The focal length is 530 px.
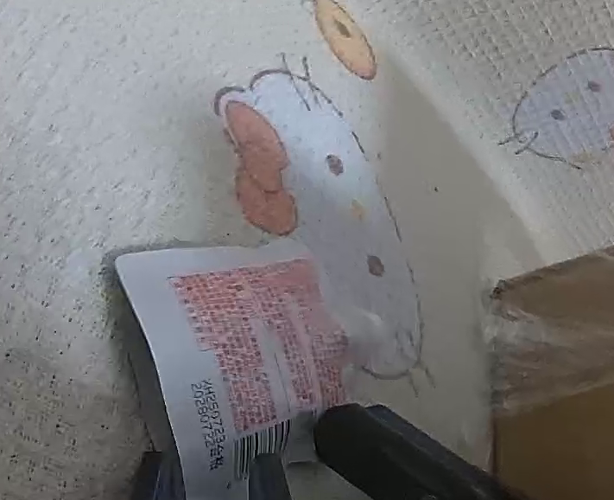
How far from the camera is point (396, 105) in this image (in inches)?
12.27

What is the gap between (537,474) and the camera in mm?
241

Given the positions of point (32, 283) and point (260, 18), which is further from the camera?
point (260, 18)

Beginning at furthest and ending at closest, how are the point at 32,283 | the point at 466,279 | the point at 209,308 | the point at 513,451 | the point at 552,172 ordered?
1. the point at 552,172
2. the point at 466,279
3. the point at 513,451
4. the point at 209,308
5. the point at 32,283

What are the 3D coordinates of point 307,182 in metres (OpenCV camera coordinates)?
(0.000, -0.027, 0.211)

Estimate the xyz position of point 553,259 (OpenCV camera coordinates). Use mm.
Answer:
(248, 1, 495)

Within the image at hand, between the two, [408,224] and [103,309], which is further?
[408,224]

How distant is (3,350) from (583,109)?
1.395 ft

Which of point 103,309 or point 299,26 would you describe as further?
point 299,26

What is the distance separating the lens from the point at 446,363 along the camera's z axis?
0.247 m

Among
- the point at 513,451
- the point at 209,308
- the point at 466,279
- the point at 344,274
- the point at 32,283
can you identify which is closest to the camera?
the point at 32,283

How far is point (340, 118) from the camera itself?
9.93 inches

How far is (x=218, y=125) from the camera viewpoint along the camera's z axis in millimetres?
183

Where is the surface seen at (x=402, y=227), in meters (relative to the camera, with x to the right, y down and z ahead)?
(0.047, -0.012, 0.259)

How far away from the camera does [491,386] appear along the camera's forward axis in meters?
0.278

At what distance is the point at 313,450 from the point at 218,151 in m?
0.102

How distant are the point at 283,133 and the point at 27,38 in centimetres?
10.7

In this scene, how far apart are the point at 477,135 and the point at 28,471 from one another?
39.3 cm

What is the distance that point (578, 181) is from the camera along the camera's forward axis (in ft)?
1.417

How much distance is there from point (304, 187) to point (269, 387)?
9.1 centimetres

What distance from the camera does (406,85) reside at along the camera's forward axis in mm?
340

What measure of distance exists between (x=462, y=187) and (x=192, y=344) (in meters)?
0.265

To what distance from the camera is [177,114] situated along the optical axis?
169mm
